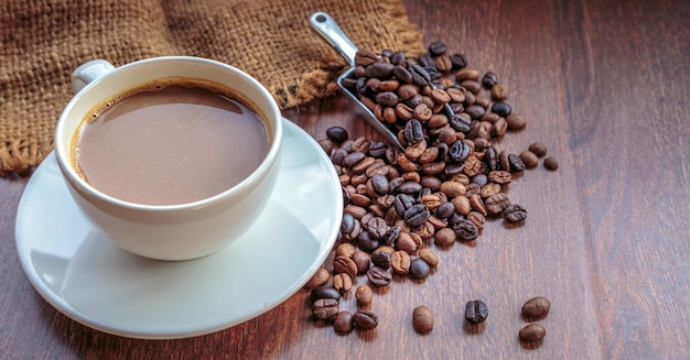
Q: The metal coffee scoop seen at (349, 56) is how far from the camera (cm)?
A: 63.7 cm
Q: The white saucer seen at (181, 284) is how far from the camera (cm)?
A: 50.1 cm
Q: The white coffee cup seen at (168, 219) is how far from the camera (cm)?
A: 46.9 cm
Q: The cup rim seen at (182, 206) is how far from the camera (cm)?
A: 46.6 cm
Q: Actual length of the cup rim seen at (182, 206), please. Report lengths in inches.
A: 3.8 in
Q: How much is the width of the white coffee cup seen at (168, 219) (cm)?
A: 9.9 cm
